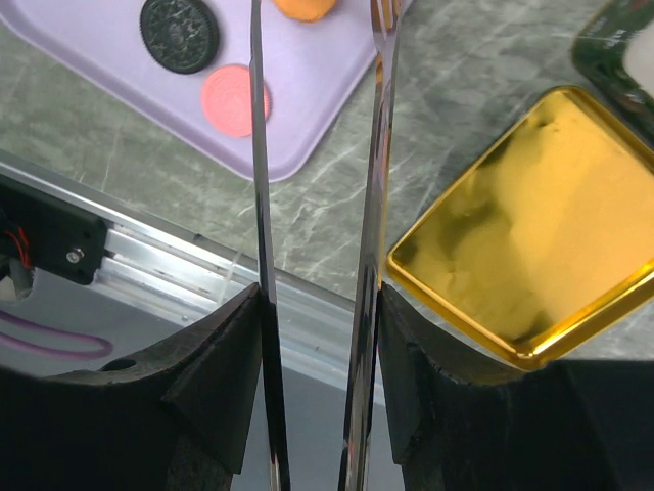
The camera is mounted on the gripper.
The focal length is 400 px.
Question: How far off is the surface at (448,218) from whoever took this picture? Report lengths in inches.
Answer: 11.6 in

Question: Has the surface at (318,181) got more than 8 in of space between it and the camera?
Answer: Yep

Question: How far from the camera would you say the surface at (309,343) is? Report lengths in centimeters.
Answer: 36.8 cm

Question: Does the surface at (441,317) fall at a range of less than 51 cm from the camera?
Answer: Yep

